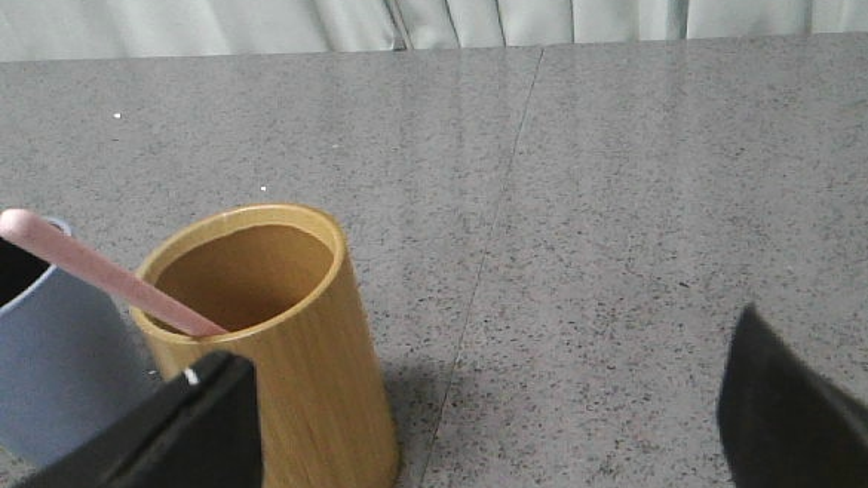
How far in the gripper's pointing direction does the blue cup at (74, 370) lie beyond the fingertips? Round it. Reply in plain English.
Counting only the direction the gripper points, the blue cup at (74, 370) is ahead of the jaw tips by 6 inches.
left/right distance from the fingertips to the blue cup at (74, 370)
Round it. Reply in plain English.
The lateral move that lines the hand up with the blue cup at (74, 370) is 7 inches left.
